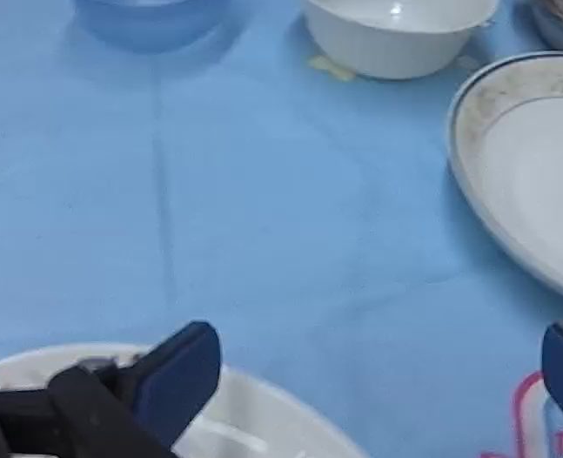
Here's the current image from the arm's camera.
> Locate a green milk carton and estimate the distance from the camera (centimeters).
not visible
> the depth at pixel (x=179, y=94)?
33.9 centimeters
